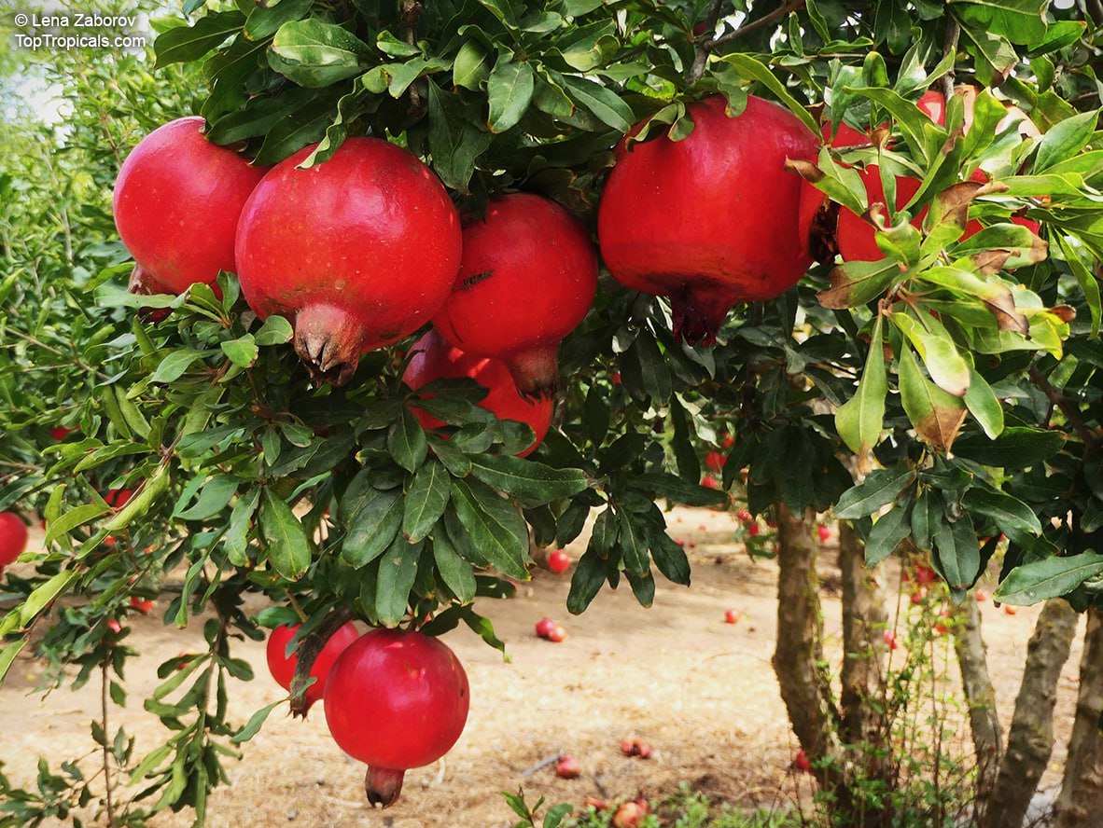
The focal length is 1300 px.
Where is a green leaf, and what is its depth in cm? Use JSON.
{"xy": [866, 400], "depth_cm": 56.2}
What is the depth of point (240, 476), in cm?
76.3
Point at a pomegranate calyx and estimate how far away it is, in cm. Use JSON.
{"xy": [328, 343], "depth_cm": 63.9}
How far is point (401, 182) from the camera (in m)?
0.646
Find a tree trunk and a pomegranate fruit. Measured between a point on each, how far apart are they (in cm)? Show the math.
Tree trunk: pixel (862, 654), depth ≈ 206.6 cm
Pomegranate fruit: pixel (349, 251), depth ≈ 63.0 cm
Difference in the image plane ≈ 75.1 cm
Depth difference = 206.6 - 63.0 = 143.6 cm
Straight-line distance = √(difference in the image plane² + depth difference²) = √(75.1² + 143.6²) = 162.1 cm
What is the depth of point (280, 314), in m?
0.657
